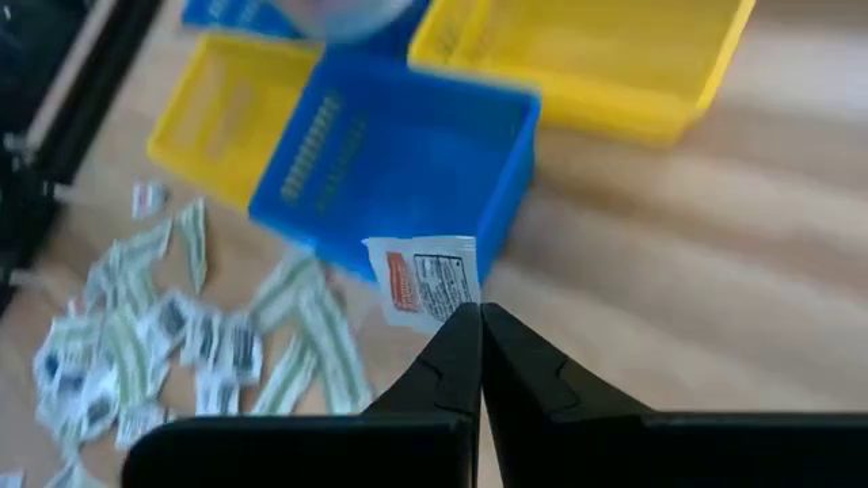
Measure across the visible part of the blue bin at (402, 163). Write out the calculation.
True size ≈ 11.1 cm
Edges: (355, 272), (439, 78)
Size in the image = √((439 - 355)² + (272 - 78)²) = 211 px
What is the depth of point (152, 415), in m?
0.341
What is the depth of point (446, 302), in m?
0.130
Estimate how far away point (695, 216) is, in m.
0.211
